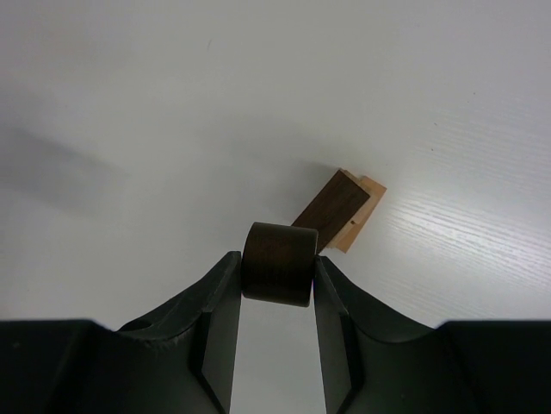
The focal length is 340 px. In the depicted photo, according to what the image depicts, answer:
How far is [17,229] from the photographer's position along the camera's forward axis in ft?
1.524

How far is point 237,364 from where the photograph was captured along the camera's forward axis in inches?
15.02

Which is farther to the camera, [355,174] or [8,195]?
[8,195]

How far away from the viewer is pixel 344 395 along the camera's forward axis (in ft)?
0.247

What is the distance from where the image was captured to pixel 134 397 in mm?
48

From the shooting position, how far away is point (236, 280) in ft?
0.411

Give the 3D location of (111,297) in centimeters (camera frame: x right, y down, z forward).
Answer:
(-21.5, 10.8, 42.5)

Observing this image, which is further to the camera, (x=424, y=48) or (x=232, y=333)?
(x=424, y=48)

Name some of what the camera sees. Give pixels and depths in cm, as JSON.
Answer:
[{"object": "dark round block", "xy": [275, 263], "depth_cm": 13.9}]

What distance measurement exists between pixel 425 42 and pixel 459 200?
6.00 inches

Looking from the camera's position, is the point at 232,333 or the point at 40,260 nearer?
the point at 232,333

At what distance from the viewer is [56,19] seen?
43.4 centimetres

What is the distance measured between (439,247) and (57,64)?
51.1 cm

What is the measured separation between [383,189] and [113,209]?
32.2 cm

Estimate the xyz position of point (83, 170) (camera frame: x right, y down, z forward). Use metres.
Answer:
(-0.255, -0.052, 0.431)

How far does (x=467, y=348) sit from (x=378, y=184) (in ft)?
1.000

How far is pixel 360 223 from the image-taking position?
1.089 feet

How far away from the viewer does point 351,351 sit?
6.8cm
